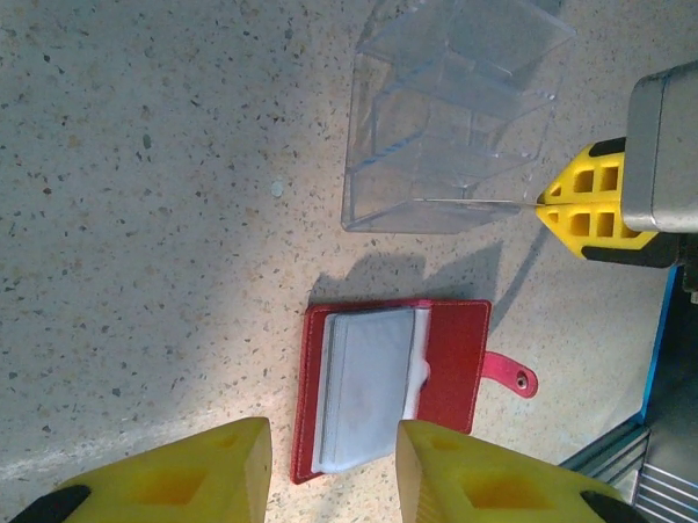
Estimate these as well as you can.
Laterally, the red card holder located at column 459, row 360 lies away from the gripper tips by nine centimetres right.
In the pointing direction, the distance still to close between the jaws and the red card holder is nineteen centimetres.
